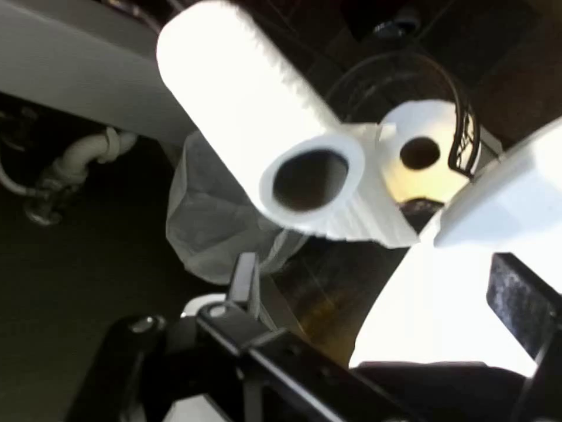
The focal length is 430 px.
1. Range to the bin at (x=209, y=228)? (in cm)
approximately 78.0 cm
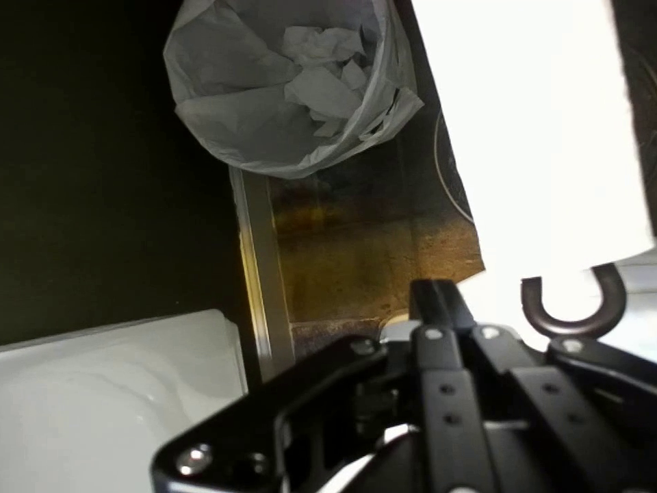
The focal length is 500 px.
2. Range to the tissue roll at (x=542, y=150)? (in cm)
approximately 14.4 cm
